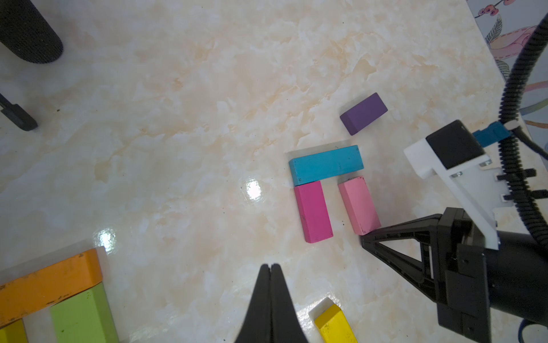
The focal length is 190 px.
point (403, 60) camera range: 12.0 in.
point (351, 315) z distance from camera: 8.5 in.
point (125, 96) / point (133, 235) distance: 5.4 in.
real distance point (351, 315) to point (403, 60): 13.8 in.
